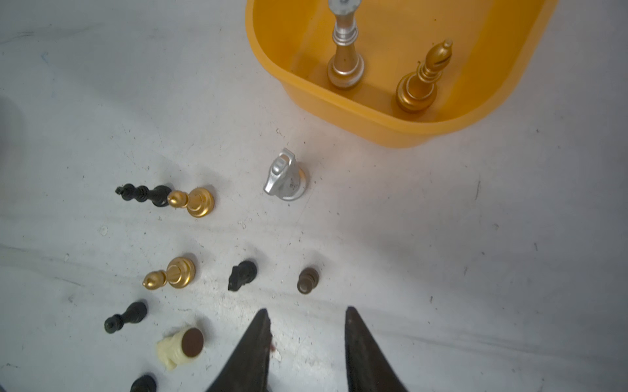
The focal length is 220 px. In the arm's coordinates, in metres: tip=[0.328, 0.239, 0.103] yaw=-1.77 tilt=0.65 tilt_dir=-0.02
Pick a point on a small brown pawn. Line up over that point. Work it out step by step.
Small brown pawn: at (307, 280)
Going straight down, the gripper lands at: (320, 283)
Offset right in the image ≈ -0.007 m
Offset up in the image ≈ 0.006 m
Image right, in the arm's axes = (cos(yaw), sin(yaw)) = (cos(-1.77), sin(-1.77)) = (-0.198, -0.980)
Image up, in the arm's axes = (-sin(yaw), cos(yaw)) = (0.980, -0.198)
Move = offset right × image right + offset up × image up = -0.007 × (-0.198, -0.980) + 0.006 × (0.980, -0.198) = (0.007, 0.006) m
Goal = tip + move = (0.328, 0.239) + (0.007, 0.006) = (0.335, 0.245) m
Distance to move = √(0.007² + 0.006²) = 0.009 m
Lined up before the move (within 0.02 m)? 0.009 < 0.02, so yes
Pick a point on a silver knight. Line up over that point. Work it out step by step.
Silver knight: at (286, 176)
Going straight down, the gripper lands at: (320, 283)
Offset right in the image ≈ -0.019 m
Offset up in the image ≈ 0.071 m
Image right, in the arm's axes = (cos(yaw), sin(yaw)) = (cos(-1.77), sin(-1.77)) = (-0.198, -0.980)
Image up, in the arm's axes = (-sin(yaw), cos(yaw)) = (0.980, -0.198)
Move = offset right × image right + offset up × image up = -0.019 × (-0.198, -0.980) + 0.071 × (0.980, -0.198) = (0.073, 0.005) m
Goal = tip + move = (0.328, 0.239) + (0.073, 0.005) = (0.401, 0.244) m
Distance to move = √(0.073² + 0.005²) = 0.073 m
Lined up before the move (within 0.02 m)? 0.073 ≥ 0.02, so no
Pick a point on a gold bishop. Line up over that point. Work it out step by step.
Gold bishop: at (421, 81)
Going straight down, the gripper lands at: (320, 283)
Offset right in the image ≈ 0.075 m
Offset up in the image ≈ 0.134 m
Image right, in the arm's axes = (cos(yaw), sin(yaw)) = (cos(-1.77), sin(-1.77)) = (-0.198, -0.980)
Image up, in the arm's axes = (-sin(yaw), cos(yaw)) = (0.980, -0.198)
Move = offset right × image right + offset up × image up = 0.075 × (-0.198, -0.980) + 0.134 × (0.980, -0.198) = (0.116, -0.100) m
Goal = tip + move = (0.328, 0.239) + (0.116, -0.100) = (0.444, 0.139) m
Distance to move = √(0.116² + (-0.100)²) = 0.153 m
Lined up before the move (within 0.02 m)? 0.153 ≥ 0.02, so no
